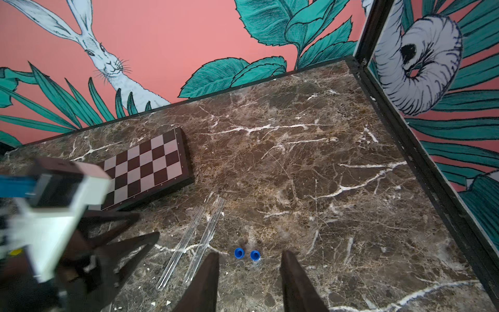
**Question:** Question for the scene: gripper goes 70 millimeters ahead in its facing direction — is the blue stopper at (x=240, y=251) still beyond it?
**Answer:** Yes

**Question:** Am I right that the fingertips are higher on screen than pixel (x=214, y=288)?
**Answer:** Yes

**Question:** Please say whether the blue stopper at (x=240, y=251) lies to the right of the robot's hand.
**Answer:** No

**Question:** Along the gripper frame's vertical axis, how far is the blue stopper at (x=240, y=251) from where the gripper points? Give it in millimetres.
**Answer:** Down: 183 millimeters

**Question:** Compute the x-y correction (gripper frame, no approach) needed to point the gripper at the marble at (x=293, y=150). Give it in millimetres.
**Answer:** Right: 100 millimeters and down: 66 millimeters

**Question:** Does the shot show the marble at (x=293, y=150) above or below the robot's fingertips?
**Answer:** Above

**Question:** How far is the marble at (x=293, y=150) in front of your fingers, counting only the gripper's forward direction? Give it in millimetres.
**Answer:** 293 millimeters

